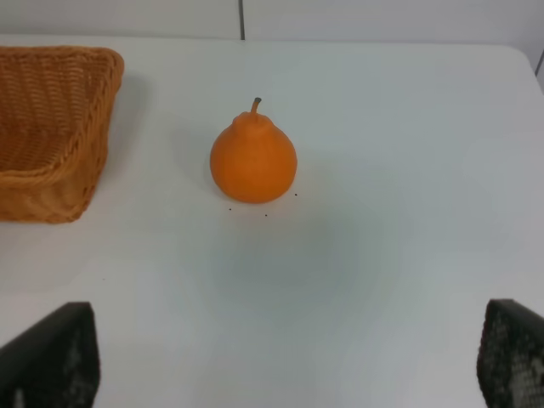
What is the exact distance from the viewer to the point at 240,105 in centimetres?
60.3

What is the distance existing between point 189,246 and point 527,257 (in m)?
0.29

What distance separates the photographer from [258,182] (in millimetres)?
460

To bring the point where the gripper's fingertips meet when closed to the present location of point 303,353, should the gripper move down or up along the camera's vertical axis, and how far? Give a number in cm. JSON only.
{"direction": "down", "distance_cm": 8.4}

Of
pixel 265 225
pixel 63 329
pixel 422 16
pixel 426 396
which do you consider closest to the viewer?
pixel 63 329

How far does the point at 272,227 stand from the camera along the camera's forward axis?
1.576 ft

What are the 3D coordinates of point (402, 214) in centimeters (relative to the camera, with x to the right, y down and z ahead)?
(12.1, 0.9, 48.7)

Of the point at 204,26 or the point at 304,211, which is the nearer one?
the point at 304,211

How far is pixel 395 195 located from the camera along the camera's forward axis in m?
0.50

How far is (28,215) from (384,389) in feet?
1.09

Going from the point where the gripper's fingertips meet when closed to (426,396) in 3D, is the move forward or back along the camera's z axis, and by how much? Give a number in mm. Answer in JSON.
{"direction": "forward", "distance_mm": 254}

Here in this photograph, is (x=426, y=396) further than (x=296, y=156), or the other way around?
(x=296, y=156)

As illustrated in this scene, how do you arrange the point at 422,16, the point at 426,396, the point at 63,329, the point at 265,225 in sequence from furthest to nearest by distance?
the point at 422,16
the point at 265,225
the point at 426,396
the point at 63,329

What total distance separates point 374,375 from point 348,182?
199 millimetres

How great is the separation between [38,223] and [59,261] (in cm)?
5.2

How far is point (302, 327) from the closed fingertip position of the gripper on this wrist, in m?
0.30

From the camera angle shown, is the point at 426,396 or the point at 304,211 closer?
the point at 426,396

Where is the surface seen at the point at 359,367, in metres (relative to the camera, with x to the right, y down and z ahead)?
(0.064, 0.122, 0.389)

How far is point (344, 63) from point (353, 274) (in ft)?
1.05

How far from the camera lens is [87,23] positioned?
71.3 cm

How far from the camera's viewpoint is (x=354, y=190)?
50.9 cm

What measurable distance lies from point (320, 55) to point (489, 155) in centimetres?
25.3

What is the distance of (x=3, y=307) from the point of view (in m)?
0.43

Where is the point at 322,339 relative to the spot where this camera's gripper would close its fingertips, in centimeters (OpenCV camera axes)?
(3.5, 7.5, 28.4)

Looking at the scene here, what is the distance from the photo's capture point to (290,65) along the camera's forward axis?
2.157 feet

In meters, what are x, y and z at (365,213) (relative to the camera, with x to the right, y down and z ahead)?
(0.087, 0.008, 0.489)

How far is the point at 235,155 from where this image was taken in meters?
0.45
